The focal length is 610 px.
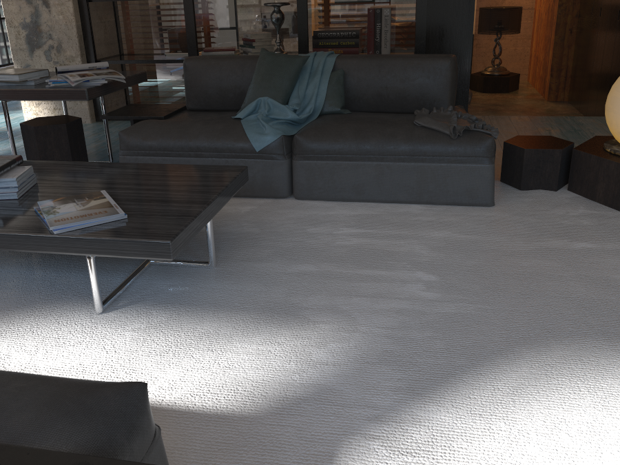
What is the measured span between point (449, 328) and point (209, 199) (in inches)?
39.6

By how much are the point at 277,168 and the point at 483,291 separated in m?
1.39

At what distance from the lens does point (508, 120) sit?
501 cm

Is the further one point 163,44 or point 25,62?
point 163,44

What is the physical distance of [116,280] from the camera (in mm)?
2399

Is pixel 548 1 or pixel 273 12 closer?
pixel 273 12

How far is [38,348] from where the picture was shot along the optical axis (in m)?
1.95

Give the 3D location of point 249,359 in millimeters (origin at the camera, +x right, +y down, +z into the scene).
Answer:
(-185, 392, 1879)

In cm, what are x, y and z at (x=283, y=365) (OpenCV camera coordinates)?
(-8, 40, 184)

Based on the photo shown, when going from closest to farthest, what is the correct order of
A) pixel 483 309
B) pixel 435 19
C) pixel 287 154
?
pixel 483 309 < pixel 287 154 < pixel 435 19

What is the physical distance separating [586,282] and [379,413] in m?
1.12

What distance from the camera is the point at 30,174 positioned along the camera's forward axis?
8.38ft

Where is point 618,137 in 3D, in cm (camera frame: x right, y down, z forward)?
(154, -48, 309)

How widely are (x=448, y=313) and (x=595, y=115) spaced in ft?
18.3

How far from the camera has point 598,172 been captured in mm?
3070

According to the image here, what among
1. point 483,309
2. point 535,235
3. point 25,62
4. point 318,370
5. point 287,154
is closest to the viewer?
point 318,370

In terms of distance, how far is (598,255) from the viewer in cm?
251

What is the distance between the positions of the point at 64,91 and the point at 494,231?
2.49 meters

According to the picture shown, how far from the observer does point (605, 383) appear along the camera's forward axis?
1730 millimetres

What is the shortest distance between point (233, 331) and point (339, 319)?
14.3 inches

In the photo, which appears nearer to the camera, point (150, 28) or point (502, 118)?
point (502, 118)

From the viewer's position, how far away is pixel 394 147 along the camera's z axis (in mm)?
3077

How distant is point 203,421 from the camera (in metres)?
1.61
